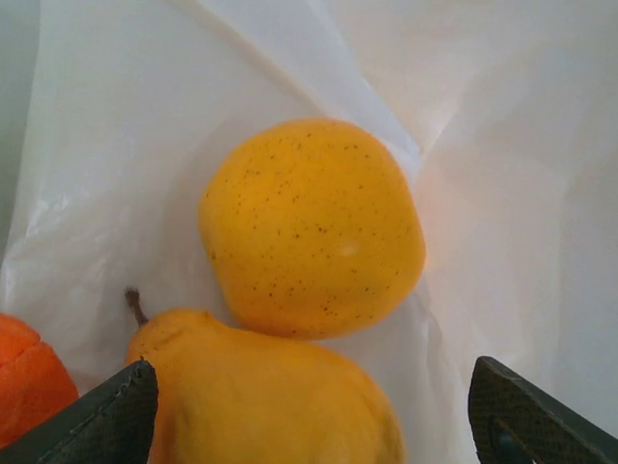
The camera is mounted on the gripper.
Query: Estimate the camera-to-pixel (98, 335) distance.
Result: 13.8 centimeters.
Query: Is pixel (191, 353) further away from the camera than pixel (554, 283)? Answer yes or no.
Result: No.
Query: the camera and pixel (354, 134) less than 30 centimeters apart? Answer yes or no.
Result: Yes.
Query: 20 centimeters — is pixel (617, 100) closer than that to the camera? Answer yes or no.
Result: No.
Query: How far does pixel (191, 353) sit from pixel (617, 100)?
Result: 35.5 centimeters.
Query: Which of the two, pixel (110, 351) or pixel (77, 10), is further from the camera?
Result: Pixel (77, 10).
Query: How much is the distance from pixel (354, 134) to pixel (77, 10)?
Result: 15.5 centimeters.
